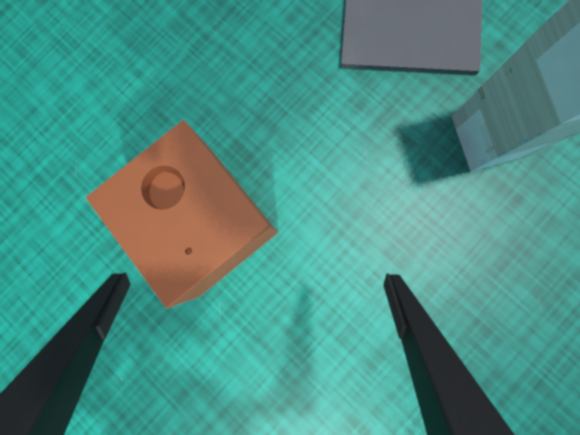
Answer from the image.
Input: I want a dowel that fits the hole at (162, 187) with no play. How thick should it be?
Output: 0.025 m
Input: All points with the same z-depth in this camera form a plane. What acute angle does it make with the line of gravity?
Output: 83 degrees
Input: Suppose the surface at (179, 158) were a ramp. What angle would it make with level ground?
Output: 0 degrees
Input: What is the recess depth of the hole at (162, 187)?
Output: 0.010 m
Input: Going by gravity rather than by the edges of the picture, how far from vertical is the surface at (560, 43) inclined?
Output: 0 degrees
